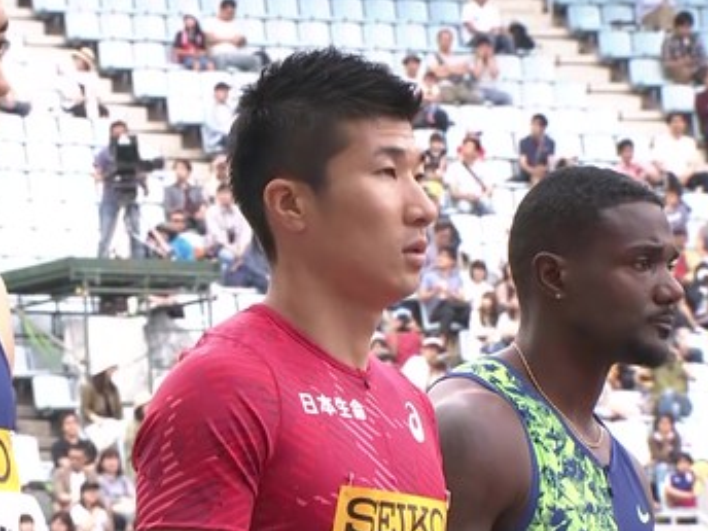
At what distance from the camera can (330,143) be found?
529 cm

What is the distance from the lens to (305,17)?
26845 millimetres

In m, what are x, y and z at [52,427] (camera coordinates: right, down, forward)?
(-2.02, 1.08, 19.24)

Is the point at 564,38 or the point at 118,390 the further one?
the point at 564,38

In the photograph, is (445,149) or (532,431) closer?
(532,431)

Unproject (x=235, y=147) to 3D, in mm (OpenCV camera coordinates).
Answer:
(-223, -223, 5413)

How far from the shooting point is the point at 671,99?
88.5ft

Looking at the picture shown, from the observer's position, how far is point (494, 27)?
2698 cm

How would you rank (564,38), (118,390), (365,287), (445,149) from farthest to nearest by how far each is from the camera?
(564,38) → (445,149) → (118,390) → (365,287)

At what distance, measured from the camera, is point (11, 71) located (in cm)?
2348

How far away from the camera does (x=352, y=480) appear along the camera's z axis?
5.06m

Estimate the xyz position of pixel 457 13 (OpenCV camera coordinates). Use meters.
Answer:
(1.00, -2.43, 27.72)

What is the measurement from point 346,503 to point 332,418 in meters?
0.16

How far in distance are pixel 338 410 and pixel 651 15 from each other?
78.0 ft

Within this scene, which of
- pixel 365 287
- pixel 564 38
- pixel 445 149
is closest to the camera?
pixel 365 287

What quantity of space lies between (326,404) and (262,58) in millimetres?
19989

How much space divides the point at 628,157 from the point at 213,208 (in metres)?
4.10

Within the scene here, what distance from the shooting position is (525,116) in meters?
25.6

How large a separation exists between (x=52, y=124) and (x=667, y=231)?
1700cm

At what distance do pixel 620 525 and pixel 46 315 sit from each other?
48.2ft

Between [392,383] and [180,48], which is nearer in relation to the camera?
[392,383]

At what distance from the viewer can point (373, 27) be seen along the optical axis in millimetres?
26990

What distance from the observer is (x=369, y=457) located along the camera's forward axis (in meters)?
5.12
